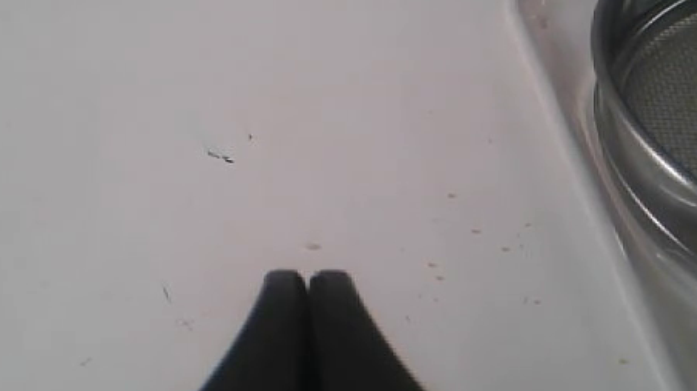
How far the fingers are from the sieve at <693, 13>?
287 millimeters
